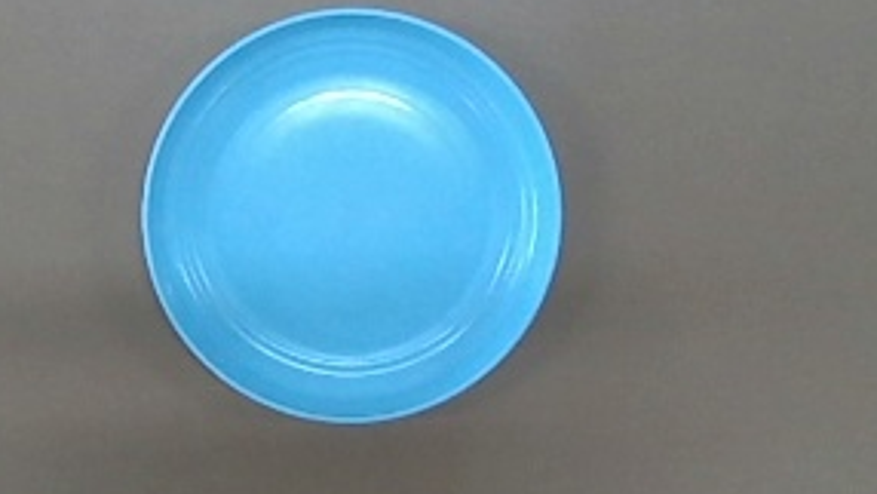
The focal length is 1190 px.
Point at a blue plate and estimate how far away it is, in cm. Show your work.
Position in the image: (351, 185)
Edges: (145, 216), (559, 216)
Size in pixels = 559 - 145 = 414 px
Physical size ≈ 19.5 cm
Distance from the camera = focal length · physical size / size in pixels = 1190 · 19.5 / 414 = 56.1 cm
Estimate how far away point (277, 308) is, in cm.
58.1
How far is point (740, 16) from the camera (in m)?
0.573
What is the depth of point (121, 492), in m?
0.599
